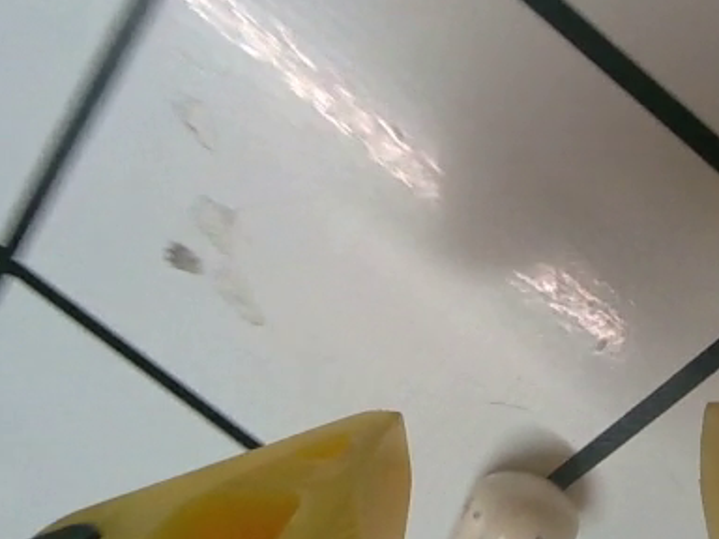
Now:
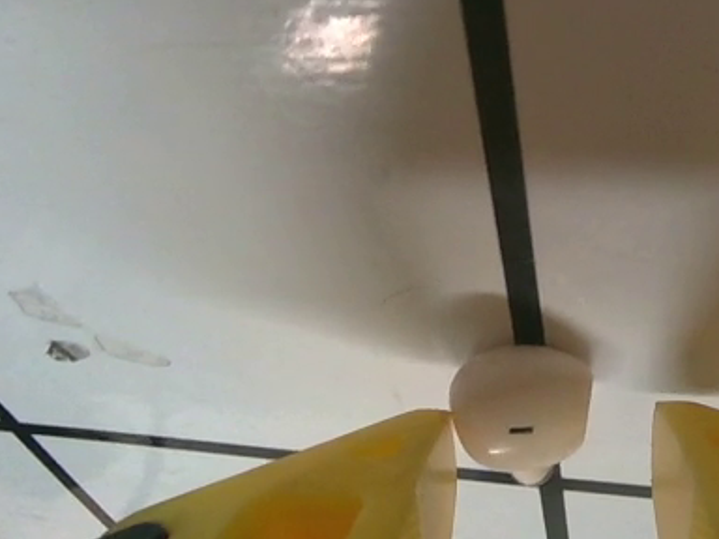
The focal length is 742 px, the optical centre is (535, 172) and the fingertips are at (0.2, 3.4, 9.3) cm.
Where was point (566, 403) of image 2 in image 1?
out of view
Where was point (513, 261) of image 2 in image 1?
[601, 441]
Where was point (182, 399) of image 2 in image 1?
[246, 366]
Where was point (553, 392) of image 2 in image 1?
[556, 523]
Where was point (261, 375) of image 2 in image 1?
[325, 382]
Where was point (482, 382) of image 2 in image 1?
[521, 493]
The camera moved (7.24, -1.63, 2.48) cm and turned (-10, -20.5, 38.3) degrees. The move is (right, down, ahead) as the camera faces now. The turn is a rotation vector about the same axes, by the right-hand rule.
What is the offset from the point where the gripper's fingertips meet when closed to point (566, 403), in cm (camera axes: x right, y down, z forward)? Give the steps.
Match in image 1: out of view, so can't triangulate
Depth by eye: about 9.2 cm
Right of the camera = (x - centre x) * depth / focal length = (566 - 535) * 9.2 / 742 = 0.4 cm
Down from the camera = (y - centre y) * depth / focal length = (403 - 172) * 9.2 / 742 = 2.9 cm
From the fingertips = (right, down, depth) - fingertips = (0.4, 2.9, 9.2) - (0.2, 3.4, 9.3) = (0.2, -0.5, -0.1) cm
Would closing now pinch that exact spot? yes
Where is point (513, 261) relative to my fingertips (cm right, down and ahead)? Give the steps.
Match in image 1: (601, 441)
Lens distortion: small
Corrected for the turn = (601, 441) rotated by (10, 20.5, -38.3) degrees = (994, 138)
Shift in x = 994 - 513 = 481 px
Pixels from centre = 994 - 535 = 459 px
Depth = (focal length * move right - pixels from centre * move ahead) / shift = (742 * 7.24 - 459 * 2.48) / 481 = (5372.08 - 1138.32) / 481 = 4233.76 / 481 = 8.8 cm
Right of the camera = (x - centre x) * depth / focal length = (513 - 535) * 8.8 / 742 = -0.3 cm
Down from the camera = (y - centre y) * depth / focal length = (261 - 172) * 8.8 / 742 = 1.1 cm
From the fingertips = (right, down, depth) - fingertips = (-0.3, 1.1, 8.8) - (0.2, 3.4, 9.3) = (-0.5, -2.3, -0.5) cm
Would closing now pinch that exact spot? no
